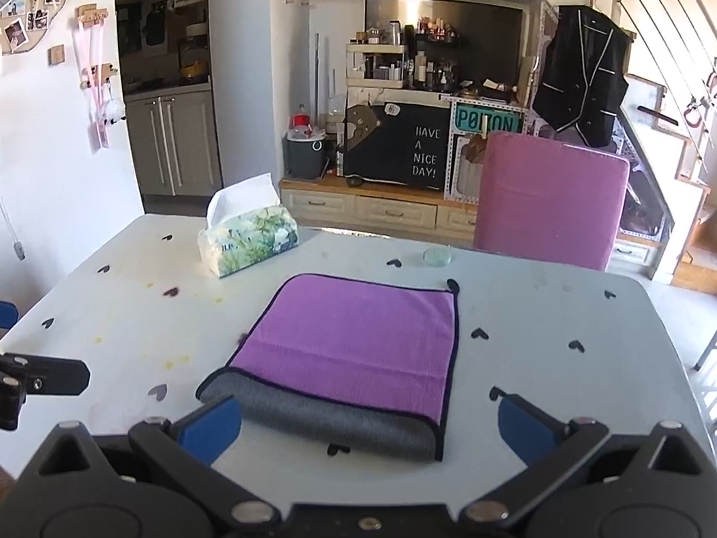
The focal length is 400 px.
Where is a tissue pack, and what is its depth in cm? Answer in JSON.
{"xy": [249, 238], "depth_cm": 68.4}
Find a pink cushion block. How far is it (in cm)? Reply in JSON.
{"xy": [550, 196], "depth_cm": 178.8}
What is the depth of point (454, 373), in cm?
51.8
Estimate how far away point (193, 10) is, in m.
1.914
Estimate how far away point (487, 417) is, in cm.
46.0
